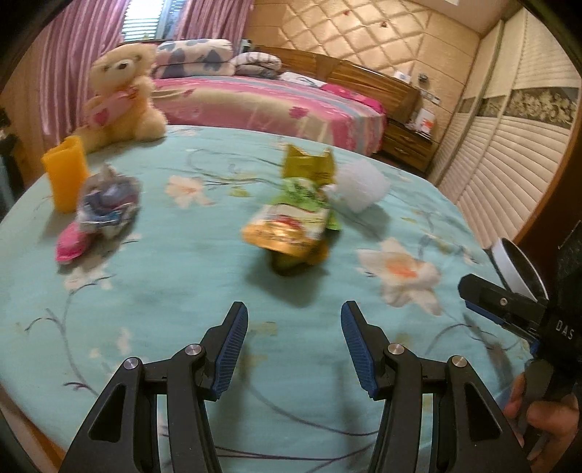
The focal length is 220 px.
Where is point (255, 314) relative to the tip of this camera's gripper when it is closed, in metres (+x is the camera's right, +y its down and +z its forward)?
(-0.026, 0.013, 0.033)

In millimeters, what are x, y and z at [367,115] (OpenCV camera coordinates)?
(445, -792, 1128)

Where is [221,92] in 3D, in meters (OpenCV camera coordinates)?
(-0.281, -0.632, 0.728)

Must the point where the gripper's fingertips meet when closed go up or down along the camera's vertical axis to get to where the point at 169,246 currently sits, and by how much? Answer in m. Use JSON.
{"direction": "up", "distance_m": 0.037}

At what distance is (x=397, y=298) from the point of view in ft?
0.692

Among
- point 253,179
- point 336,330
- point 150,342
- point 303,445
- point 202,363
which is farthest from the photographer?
point 253,179

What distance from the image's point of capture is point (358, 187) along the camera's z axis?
264 mm

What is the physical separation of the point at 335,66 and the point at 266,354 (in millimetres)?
2608

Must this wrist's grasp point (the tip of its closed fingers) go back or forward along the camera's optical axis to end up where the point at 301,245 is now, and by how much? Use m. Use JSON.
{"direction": "forward", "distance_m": 0.039}

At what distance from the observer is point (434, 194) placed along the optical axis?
463mm

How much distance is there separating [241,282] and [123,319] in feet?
0.328

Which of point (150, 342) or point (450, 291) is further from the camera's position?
point (450, 291)

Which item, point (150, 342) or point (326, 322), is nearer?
point (150, 342)

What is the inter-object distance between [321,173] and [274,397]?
0.244 metres

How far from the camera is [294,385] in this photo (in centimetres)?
13.3

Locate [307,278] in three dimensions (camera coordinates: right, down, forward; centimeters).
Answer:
(1.4, 2.5, 20.1)

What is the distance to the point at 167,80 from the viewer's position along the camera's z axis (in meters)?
0.900

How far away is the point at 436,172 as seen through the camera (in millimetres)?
1625

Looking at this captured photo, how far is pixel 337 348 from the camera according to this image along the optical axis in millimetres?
159

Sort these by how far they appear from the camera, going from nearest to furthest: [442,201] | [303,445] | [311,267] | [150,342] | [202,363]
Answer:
[202,363] < [303,445] < [150,342] < [311,267] < [442,201]

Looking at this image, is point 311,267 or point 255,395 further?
point 311,267

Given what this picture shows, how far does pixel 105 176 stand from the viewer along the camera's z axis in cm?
15.7

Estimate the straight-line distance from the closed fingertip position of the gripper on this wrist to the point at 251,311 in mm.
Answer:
46

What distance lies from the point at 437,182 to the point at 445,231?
1.563 meters

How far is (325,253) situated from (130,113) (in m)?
0.382

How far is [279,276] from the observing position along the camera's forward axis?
0.194 metres

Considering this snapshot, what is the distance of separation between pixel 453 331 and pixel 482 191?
0.923 meters
